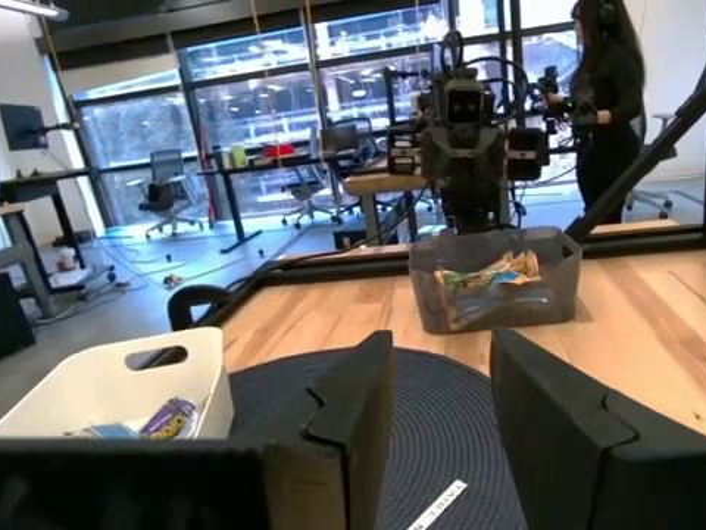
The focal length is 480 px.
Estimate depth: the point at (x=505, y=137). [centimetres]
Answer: About 54.8cm.
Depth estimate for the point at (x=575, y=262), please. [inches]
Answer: Somewhere near 20.1in.
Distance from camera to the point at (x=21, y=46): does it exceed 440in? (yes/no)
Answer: no
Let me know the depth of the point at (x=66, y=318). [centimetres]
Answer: Somewhere near 362.3cm.
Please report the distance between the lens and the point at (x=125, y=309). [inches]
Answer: 141.4in from the camera.
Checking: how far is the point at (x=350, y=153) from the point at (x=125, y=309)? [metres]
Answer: I get 1.989m.
